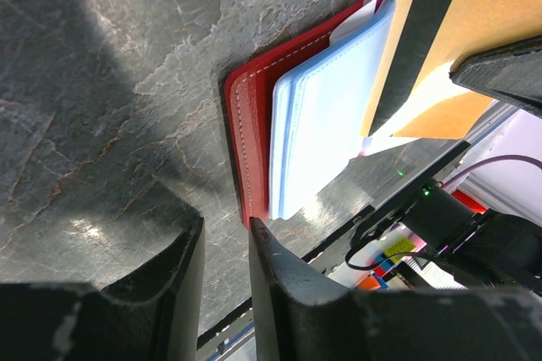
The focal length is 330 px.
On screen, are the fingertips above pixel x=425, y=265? Yes.
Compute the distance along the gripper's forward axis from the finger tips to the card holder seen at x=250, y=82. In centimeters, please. 1.0 centimeters.
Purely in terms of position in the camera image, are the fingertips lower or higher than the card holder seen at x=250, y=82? Lower.
